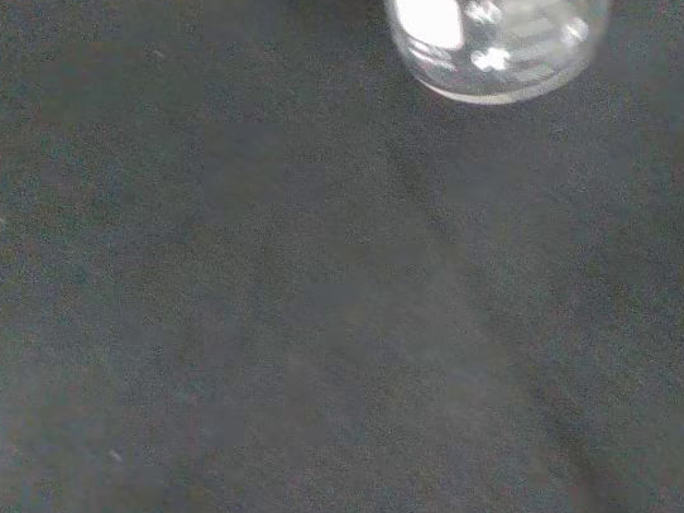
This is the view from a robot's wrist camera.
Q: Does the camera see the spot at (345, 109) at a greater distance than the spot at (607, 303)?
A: yes
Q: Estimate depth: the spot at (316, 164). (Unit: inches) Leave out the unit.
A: 7.1
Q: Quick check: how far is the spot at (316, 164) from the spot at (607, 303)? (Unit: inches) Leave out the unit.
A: 2.9
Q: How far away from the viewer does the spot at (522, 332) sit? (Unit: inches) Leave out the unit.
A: 5.7
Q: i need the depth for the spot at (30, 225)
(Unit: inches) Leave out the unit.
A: 7.4
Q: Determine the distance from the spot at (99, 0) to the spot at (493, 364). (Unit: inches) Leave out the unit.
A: 6.8
